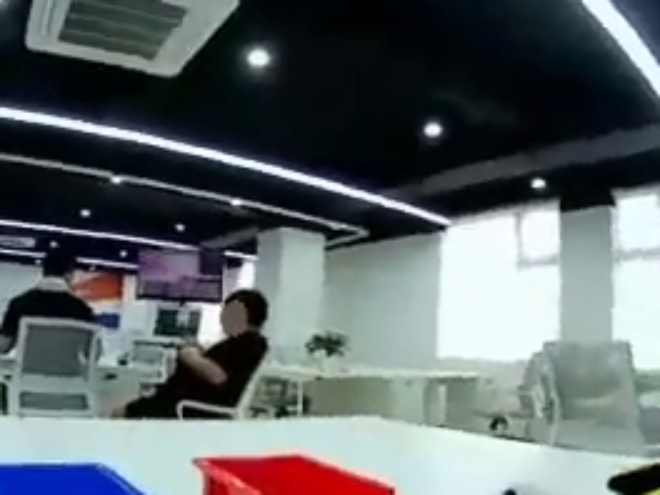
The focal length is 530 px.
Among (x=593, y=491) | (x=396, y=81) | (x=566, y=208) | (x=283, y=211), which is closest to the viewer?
(x=593, y=491)

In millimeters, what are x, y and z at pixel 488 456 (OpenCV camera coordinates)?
(295, 372, 878)

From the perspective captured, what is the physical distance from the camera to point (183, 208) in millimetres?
5589

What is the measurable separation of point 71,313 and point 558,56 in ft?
10.65

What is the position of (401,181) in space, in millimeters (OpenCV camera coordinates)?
(707, -661, 5190)

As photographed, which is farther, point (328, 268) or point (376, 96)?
point (328, 268)

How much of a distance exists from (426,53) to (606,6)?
128.3cm

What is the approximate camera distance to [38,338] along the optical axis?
2267 mm

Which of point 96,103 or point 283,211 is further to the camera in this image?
point 283,211

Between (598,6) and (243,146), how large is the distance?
311.7 centimetres

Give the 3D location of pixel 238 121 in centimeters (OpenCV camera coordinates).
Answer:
(-69.8, -99.6, 400.9)

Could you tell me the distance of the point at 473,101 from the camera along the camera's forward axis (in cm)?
369.1

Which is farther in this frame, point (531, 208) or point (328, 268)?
point (328, 268)

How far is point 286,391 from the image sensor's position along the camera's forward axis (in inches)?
175.15

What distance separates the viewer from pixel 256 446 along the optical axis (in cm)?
87.6

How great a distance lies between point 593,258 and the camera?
4.67 metres

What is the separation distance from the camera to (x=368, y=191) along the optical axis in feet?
17.20

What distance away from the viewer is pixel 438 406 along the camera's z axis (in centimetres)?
439.3

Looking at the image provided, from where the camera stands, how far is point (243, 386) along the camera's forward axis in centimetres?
245.0

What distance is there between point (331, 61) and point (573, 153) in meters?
2.28

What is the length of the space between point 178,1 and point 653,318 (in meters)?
4.44

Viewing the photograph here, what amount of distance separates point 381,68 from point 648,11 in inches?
68.71

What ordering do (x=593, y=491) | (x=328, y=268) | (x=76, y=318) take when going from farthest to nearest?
1. (x=328, y=268)
2. (x=76, y=318)
3. (x=593, y=491)
